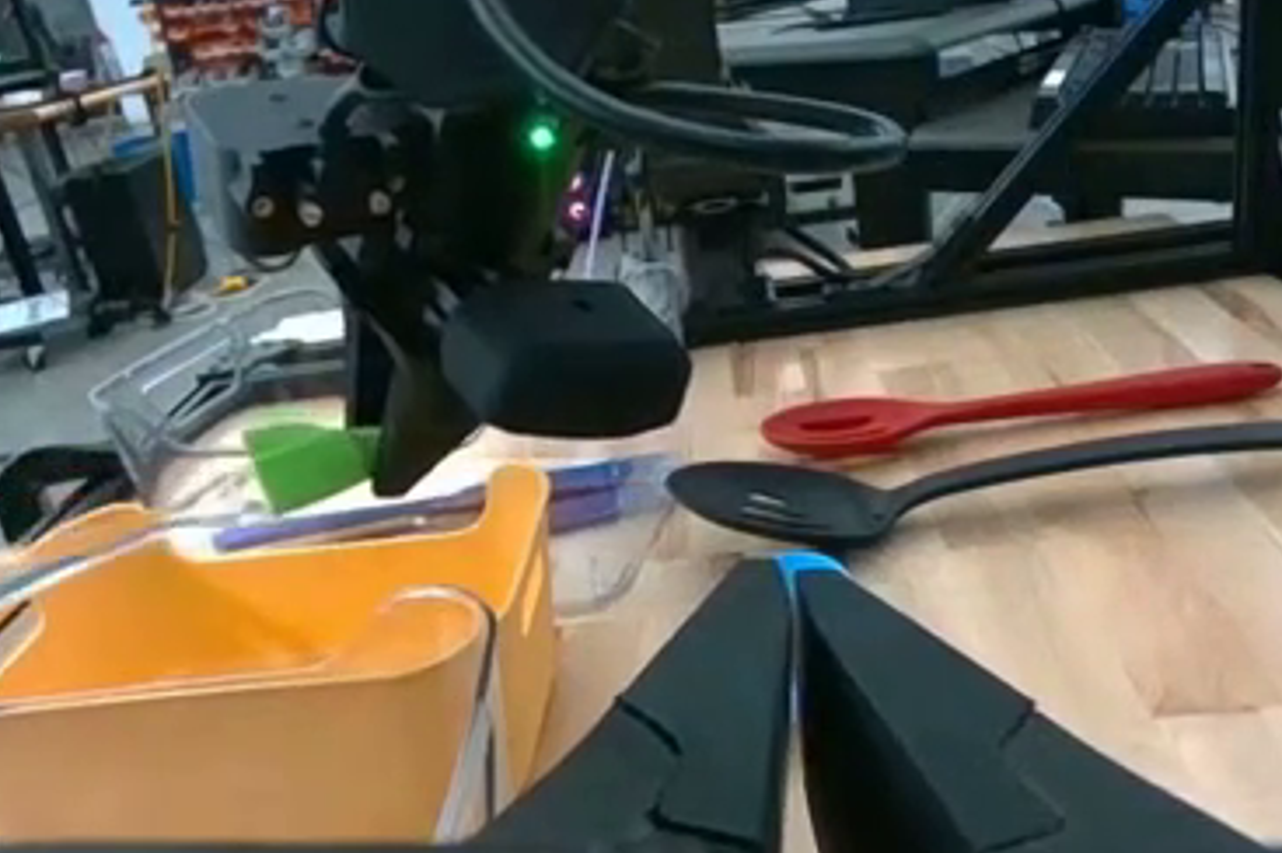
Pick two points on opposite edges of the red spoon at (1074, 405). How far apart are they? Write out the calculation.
Real size ≈ 25.0 cm
Endpoints: (763, 435), (1274, 387)
Apparent size = √((1274 - 763)² + (435 - 387)²) = 513 px
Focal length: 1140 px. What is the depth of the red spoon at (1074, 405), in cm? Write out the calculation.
Depth = focal length × real size / apparent size = 1140 × 25.0 / 513 = 55.6 cm
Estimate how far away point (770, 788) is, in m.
0.067
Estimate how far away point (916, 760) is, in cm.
6.9
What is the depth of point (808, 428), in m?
0.584
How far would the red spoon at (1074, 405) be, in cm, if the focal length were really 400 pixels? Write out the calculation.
Depth = focal length × real size / apparent size = 400 × 25.0 / 513 = 19.5 cm
